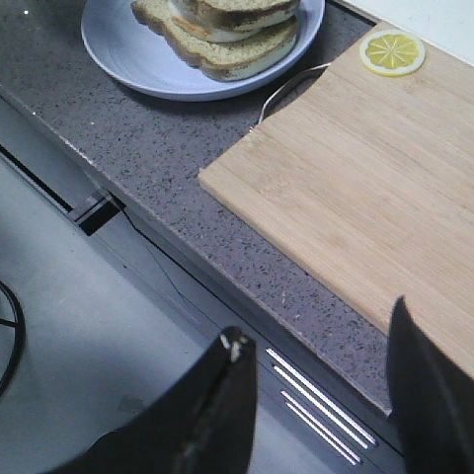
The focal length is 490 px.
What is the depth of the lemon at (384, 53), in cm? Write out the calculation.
Real span ≈ 5.7 cm
Opposite edges: (359, 53), (425, 53)
Span in the image = 425 − 359 = 66 px
Depth = focal length × real span / span in the image = 490 × 5.7 / 66 = 42.3 cm
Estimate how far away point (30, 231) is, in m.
1.335
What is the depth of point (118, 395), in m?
1.122
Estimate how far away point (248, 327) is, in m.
0.502
